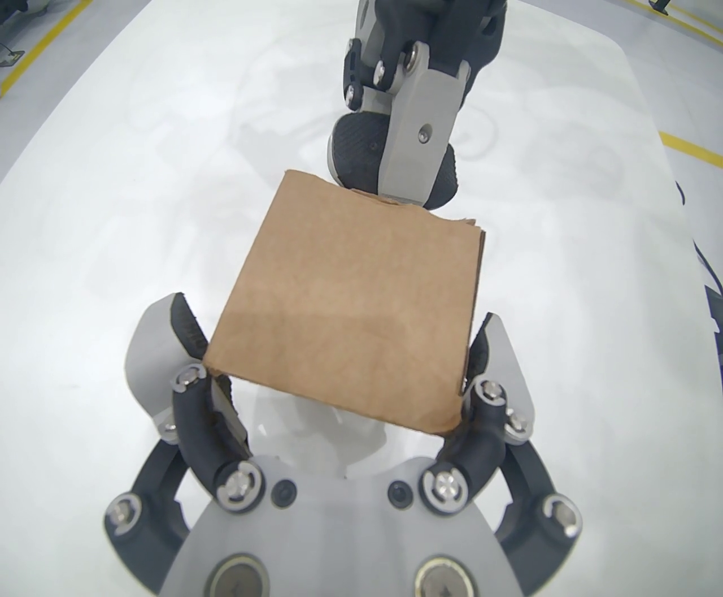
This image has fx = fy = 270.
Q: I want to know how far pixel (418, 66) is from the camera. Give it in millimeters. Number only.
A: 81
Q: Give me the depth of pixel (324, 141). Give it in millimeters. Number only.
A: 214
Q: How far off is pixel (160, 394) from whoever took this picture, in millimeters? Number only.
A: 77
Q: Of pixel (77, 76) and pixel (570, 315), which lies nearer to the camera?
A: pixel (570, 315)
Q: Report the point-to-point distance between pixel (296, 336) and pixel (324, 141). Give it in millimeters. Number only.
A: 190
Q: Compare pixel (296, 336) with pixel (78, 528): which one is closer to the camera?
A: pixel (296, 336)
